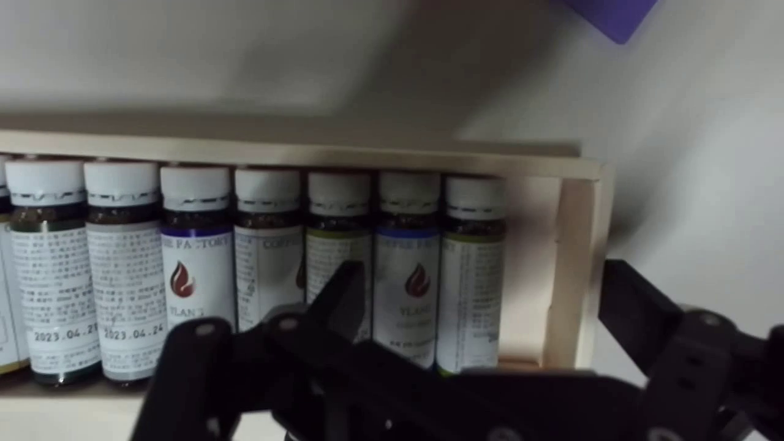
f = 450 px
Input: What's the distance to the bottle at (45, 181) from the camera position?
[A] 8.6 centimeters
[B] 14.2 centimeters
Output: B
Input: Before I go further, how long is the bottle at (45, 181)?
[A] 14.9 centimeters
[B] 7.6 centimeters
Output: B
